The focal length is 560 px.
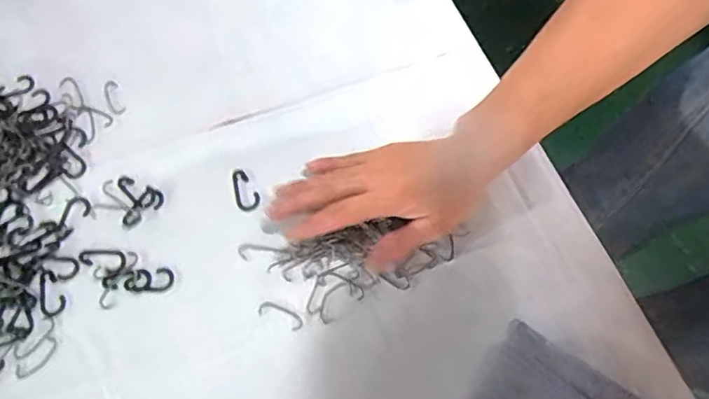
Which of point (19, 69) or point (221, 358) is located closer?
point (221, 358)

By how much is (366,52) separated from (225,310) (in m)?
0.254

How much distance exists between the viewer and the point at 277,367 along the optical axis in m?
0.395

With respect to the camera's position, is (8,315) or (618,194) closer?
(8,315)

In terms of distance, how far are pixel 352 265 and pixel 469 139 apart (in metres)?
0.127

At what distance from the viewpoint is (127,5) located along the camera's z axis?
0.517 metres

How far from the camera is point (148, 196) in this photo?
44.2 centimetres

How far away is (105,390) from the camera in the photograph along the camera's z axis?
0.390 meters

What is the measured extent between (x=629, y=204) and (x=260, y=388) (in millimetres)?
459

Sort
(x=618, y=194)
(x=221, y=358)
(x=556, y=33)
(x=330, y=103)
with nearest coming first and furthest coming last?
(x=556, y=33)
(x=221, y=358)
(x=330, y=103)
(x=618, y=194)

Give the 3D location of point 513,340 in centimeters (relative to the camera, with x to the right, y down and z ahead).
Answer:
(10.8, 9.6, 38.0)

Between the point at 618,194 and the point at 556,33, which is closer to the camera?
the point at 556,33

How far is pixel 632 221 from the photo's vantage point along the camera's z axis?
661 mm

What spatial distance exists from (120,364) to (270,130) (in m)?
0.213

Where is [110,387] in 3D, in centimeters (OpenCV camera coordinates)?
(-17.1, 13.2, 39.1)

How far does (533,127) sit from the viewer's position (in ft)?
1.244

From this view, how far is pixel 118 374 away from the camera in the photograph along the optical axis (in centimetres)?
39.5

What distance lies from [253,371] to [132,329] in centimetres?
9.4

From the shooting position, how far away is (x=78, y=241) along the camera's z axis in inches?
16.90

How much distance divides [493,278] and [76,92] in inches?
14.98

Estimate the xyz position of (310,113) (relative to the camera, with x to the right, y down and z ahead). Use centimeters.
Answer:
(-3.7, -7.3, 47.5)

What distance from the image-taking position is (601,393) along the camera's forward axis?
0.354 metres

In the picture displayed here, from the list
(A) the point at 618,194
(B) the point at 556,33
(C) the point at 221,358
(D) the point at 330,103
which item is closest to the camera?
(B) the point at 556,33
